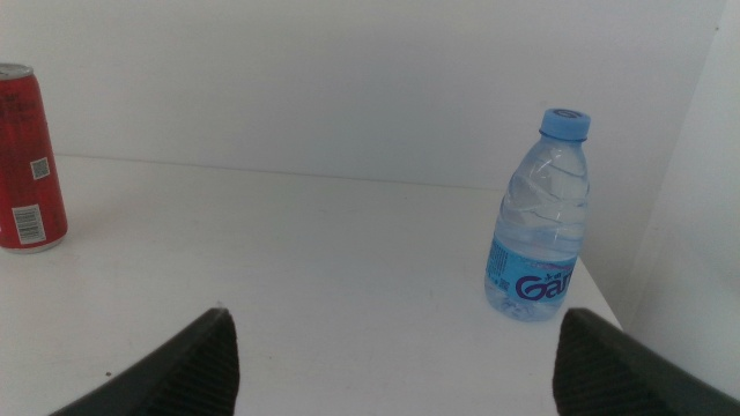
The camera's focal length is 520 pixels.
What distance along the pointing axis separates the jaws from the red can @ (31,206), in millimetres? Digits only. 302
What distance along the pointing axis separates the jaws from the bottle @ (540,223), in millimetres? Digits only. 248
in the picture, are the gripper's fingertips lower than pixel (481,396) no
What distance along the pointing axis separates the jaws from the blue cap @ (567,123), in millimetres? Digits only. 242
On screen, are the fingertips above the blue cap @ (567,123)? no
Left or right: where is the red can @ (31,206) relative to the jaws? left
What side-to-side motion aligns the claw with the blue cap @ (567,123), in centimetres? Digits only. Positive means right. +12.2
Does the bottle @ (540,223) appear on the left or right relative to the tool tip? right
